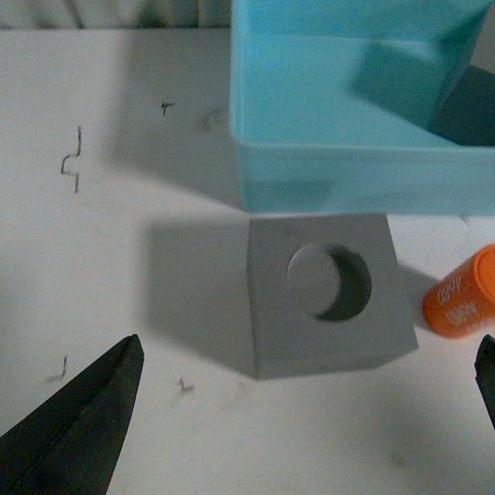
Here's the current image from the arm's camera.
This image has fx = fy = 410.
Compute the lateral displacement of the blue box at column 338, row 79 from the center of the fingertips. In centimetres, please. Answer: 6.9 centimetres to the right
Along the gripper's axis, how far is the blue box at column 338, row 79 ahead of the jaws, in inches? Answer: 14.8 inches
